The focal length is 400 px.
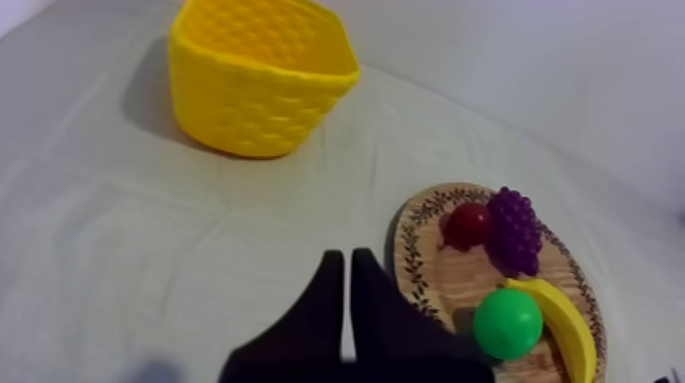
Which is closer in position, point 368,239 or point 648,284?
point 368,239

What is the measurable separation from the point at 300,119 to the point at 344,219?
0.11 meters

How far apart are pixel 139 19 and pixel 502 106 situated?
0.72 m

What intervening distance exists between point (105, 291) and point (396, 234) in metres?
0.28

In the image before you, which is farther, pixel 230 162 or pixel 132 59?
pixel 132 59

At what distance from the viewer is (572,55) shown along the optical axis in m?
0.67

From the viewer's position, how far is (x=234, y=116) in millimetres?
362

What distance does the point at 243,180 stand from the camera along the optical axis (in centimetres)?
39.9

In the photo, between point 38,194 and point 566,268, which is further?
point 566,268

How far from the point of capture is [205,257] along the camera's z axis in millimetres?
317

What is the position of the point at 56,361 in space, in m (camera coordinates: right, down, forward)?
(-0.198, 0.116, 0.201)

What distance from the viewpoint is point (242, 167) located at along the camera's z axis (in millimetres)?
412

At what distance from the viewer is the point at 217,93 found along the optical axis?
13.36 inches

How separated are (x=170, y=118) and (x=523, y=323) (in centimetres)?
42.6

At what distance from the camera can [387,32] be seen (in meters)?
0.68

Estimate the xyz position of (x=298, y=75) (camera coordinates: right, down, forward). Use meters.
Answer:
(-0.039, -0.105, 0.338)

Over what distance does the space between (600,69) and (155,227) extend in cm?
85.9

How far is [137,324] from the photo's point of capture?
0.819 feet

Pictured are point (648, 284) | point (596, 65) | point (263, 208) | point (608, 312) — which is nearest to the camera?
point (263, 208)

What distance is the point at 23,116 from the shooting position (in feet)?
1.08

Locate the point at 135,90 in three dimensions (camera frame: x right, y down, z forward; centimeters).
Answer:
(-25.9, -13.0, 43.3)

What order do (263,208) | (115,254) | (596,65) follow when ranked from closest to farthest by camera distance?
1. (115,254)
2. (263,208)
3. (596,65)

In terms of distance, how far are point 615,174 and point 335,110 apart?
78.2 centimetres
